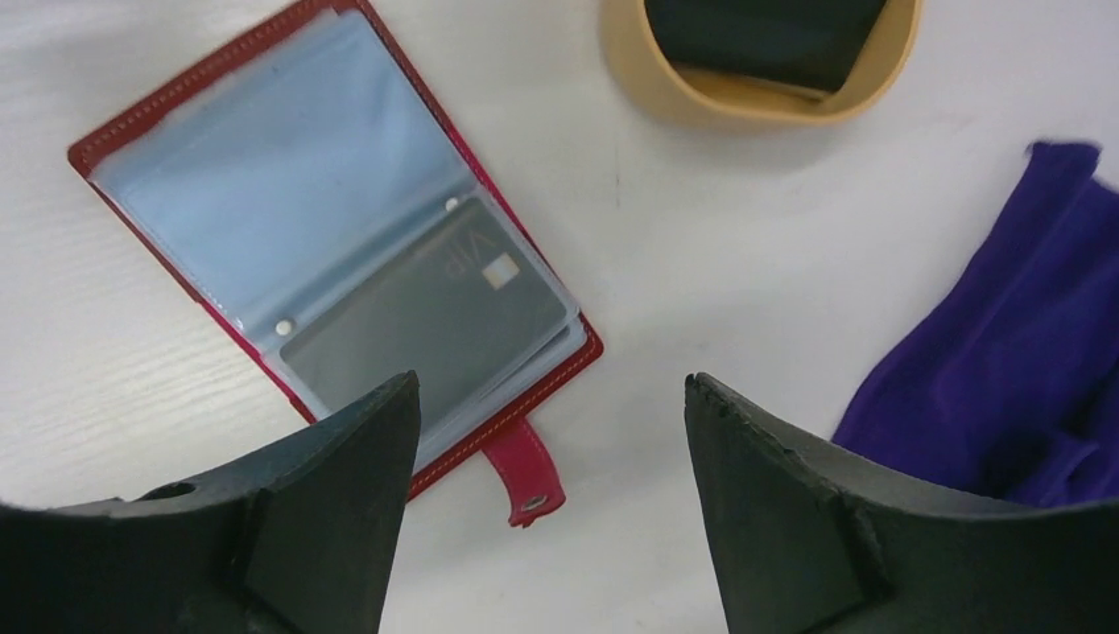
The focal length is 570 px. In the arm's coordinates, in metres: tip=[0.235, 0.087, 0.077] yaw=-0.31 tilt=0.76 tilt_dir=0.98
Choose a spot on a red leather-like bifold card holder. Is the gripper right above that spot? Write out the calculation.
Red leather-like bifold card holder: at (289, 175)
Going straight down, the gripper lands at: (511, 340)
Error right in the image ≈ -0.070 m
Error up in the image ≈ 0.057 m
Image right, in the arm's axes = (cos(yaw), sin(yaw)) = (cos(-0.31), sin(-0.31)) = (0.952, -0.305)
Image up, in the arm's axes = (-sin(yaw), cos(yaw)) = (0.305, 0.952)
Move = error right × image right + error up × image up = -0.070 × (0.952, -0.305) + 0.057 × (0.305, 0.952) = (-0.049, 0.076) m
Goal = tip + move = (0.235, 0.087) + (-0.049, 0.076) = (0.186, 0.163) m
Distance to move = √((-0.049)² + 0.076²) = 0.090 m
Lined up (within 0.02 m)? 0.090 ≥ 0.02, so no
